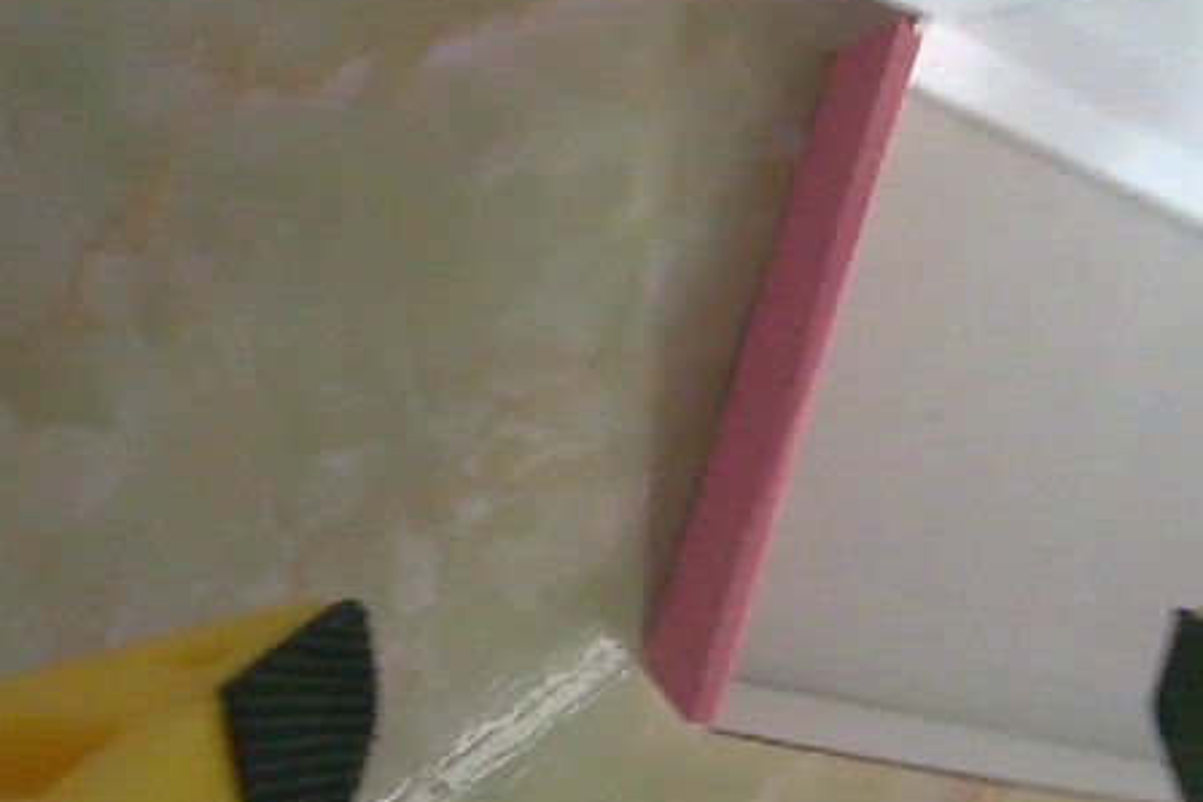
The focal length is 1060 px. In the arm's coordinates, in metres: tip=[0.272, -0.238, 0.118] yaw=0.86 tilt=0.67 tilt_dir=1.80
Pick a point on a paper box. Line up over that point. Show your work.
Paper box: pixel (1075, 477)
Going straight down, the gripper lands at: (517, 432)
Error right in the image ≈ 0.130 m
Error up in the image ≈ -0.018 m
Image right, in the arm's axes = (cos(yaw), sin(yaw)) = (cos(0.86), sin(0.86)) = (0.652, 0.758)
Image up, in the arm's axes = (-sin(yaw), cos(yaw)) = (-0.758, 0.652)
Move = error right × image right + error up × image up = 0.130 × (0.652, 0.758) + (-0.018) × (-0.758, 0.652) = (0.098, 0.087) m
Goal = tip + move = (0.272, -0.238) + (0.098, 0.087) = (0.370, -0.151) m
Distance to move = √(0.098² + 0.087²) = 0.131 m
Already lined up (within 0.02 m)? 0.131 ≥ 0.02, so no
